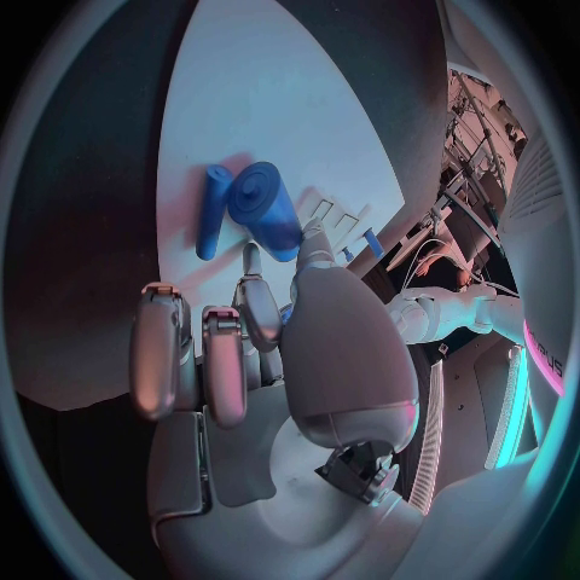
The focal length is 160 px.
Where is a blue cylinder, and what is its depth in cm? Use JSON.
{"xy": [218, 180], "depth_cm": 7.2}
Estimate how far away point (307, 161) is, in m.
0.105
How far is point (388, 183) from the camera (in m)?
0.181
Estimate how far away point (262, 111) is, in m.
0.066
